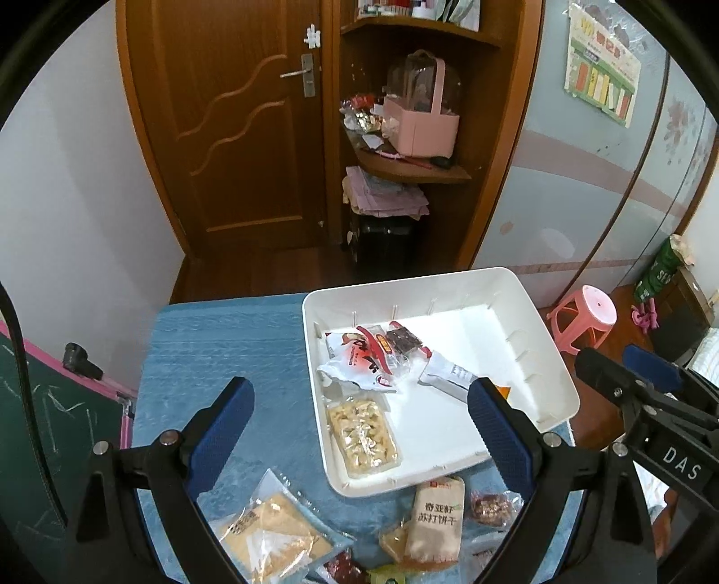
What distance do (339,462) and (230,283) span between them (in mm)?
1235

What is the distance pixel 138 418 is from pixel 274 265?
1152mm

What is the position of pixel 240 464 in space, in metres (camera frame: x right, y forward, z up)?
(-0.144, 0.278, -0.199)

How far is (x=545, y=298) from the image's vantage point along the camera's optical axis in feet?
3.872

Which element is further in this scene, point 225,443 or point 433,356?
point 433,356

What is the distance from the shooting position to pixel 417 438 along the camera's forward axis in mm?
306

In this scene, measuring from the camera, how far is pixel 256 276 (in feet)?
4.364

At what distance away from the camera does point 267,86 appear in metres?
0.765

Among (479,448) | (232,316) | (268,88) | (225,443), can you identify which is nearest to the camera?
(225,443)

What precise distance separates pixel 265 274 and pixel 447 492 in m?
1.286

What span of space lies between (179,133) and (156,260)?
58.0 centimetres

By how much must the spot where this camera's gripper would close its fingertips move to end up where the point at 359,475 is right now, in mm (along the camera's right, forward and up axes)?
(3, 136, -156)

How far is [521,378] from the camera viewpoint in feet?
1.144

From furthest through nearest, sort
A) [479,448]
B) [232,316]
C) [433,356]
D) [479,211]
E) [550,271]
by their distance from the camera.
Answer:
[550,271], [479,211], [232,316], [433,356], [479,448]

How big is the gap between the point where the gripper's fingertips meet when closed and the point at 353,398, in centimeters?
20.1

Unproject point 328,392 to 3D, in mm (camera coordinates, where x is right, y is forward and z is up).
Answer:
(-34, 316, -105)

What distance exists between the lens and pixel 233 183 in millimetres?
1083

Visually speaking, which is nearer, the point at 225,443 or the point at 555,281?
the point at 225,443

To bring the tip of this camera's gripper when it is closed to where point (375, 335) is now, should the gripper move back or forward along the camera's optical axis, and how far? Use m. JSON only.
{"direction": "forward", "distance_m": 0.218}

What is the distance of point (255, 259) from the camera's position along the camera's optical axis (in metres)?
1.400

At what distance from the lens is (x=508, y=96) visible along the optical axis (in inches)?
15.79

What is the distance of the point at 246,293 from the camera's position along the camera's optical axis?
127.0cm

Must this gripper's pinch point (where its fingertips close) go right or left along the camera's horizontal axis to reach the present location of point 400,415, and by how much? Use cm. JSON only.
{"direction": "right", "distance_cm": 5.5}

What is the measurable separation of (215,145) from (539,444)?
1.285 m

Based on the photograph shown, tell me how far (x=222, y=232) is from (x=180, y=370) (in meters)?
1.126

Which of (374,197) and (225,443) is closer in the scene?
(225,443)

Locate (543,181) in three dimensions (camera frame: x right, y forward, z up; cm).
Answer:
(53.9, 61.0, 35.5)
